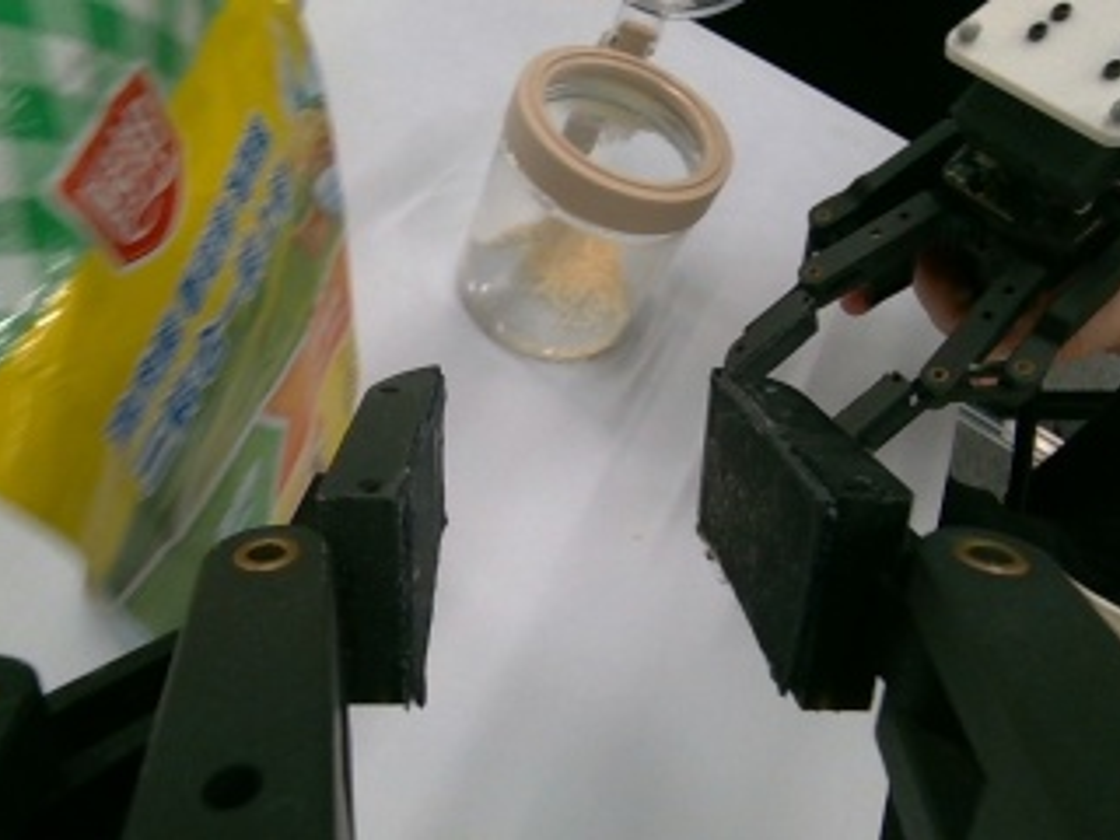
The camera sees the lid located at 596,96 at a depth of 0.285 meters.
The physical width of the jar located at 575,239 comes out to 0.073 meters.
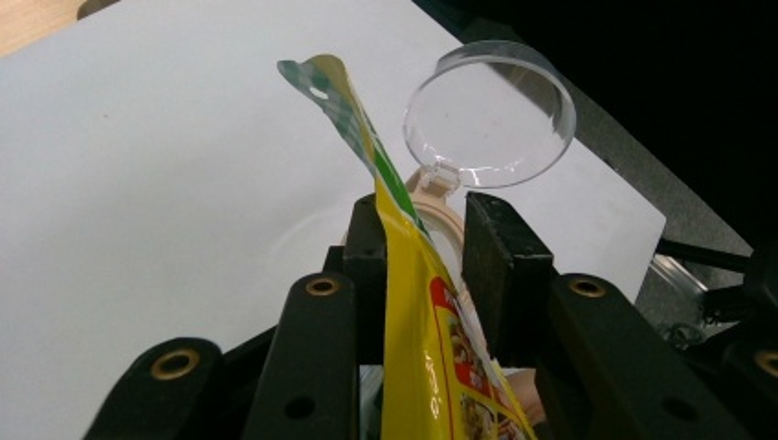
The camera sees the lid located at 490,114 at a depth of 0.195 meters.
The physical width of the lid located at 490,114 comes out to 0.076 meters.
